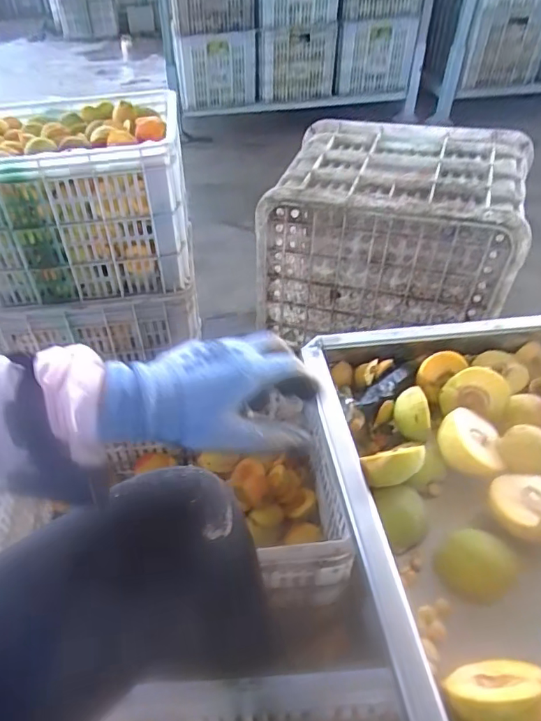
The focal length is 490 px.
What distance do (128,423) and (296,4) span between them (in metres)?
2.471

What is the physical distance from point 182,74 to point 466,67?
4.128 feet

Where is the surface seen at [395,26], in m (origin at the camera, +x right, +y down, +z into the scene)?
(0.506, -1.369, 2.418)

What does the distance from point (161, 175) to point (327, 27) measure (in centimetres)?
185.0

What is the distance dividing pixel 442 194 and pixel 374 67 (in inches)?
81.54

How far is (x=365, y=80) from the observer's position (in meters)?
2.551

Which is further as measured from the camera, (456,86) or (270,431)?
(456,86)

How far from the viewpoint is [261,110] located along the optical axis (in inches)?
101.27

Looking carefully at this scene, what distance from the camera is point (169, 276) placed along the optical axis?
3.274 ft

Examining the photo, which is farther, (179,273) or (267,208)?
(179,273)

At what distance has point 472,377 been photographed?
533 millimetres

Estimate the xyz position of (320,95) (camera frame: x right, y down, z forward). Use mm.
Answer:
(211, -1196, 2575)

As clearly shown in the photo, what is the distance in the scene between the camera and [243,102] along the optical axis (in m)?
2.522

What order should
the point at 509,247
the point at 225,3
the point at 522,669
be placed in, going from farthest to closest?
the point at 225,3 → the point at 509,247 → the point at 522,669

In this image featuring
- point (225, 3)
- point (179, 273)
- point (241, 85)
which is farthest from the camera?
point (241, 85)

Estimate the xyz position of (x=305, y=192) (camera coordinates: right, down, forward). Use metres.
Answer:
(0.043, -0.218, 0.724)

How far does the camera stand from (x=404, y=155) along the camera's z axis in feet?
2.747

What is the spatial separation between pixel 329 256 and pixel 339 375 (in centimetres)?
25.1

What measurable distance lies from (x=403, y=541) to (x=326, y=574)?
24.6 cm

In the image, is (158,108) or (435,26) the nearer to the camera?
(158,108)

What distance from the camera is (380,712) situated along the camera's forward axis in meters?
0.489

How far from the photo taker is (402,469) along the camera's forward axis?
428mm

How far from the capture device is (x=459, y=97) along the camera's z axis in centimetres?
261.9
